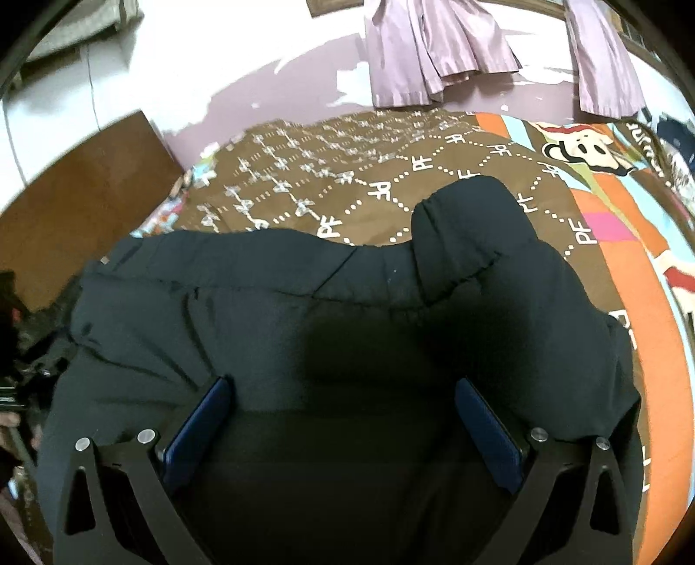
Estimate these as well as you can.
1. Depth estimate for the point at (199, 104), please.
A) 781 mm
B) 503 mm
A) 781 mm
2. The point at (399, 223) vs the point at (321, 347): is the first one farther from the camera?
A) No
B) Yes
B) Yes
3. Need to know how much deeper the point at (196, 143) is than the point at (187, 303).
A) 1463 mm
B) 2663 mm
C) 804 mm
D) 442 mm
C) 804 mm
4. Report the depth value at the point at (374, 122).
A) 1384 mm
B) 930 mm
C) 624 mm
C) 624 mm
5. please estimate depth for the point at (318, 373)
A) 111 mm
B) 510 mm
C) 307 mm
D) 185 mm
A) 111 mm
